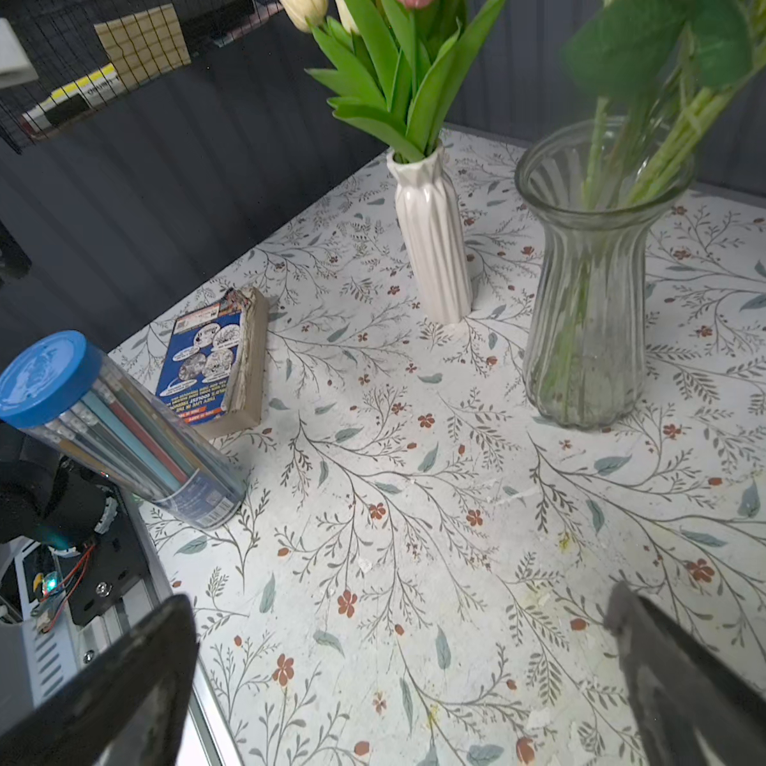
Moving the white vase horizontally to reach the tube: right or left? Left
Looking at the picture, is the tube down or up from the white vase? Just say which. Down
